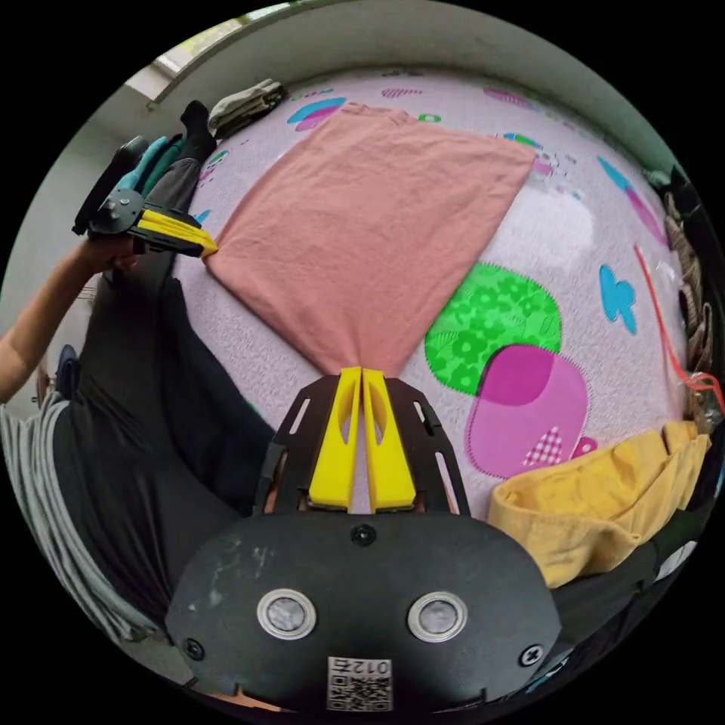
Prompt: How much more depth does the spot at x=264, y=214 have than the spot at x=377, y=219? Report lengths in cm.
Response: 3.2

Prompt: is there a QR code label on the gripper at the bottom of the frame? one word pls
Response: Yes

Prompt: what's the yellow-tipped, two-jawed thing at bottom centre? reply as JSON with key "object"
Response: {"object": "gripper"}

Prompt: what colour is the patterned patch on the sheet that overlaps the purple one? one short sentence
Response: The patch is bright green.

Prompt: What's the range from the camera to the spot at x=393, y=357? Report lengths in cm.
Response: 20.5

